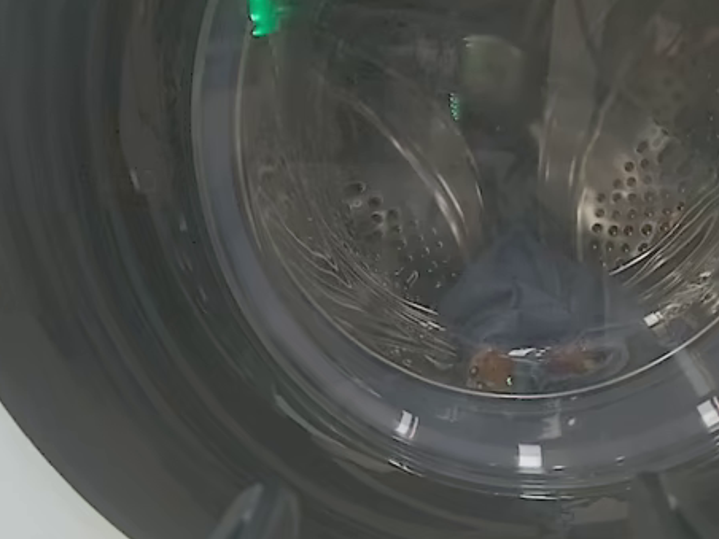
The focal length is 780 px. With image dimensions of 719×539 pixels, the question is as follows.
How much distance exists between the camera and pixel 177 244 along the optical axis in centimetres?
34.6

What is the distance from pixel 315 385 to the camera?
1.232 ft

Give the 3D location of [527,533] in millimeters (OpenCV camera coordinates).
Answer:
(83, 132, 371)

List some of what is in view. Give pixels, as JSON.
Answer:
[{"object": "clothes", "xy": [524, 296]}]

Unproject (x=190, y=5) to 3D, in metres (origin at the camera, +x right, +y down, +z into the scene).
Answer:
(-0.061, -0.096, 0.323)

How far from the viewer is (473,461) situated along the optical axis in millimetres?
383

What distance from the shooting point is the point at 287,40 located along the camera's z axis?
335mm

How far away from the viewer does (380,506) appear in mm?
372

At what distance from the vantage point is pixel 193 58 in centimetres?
33.1

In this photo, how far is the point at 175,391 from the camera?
1.134 feet

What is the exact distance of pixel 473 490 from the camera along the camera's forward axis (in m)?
0.375

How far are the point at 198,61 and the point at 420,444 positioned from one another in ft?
0.639
